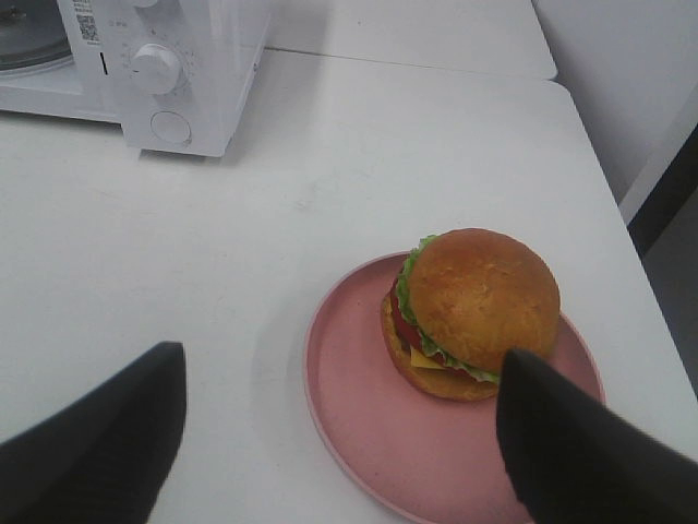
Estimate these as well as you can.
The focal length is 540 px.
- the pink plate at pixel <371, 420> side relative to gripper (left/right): right
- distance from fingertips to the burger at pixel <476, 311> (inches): 9
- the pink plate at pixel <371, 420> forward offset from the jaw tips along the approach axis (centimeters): 19
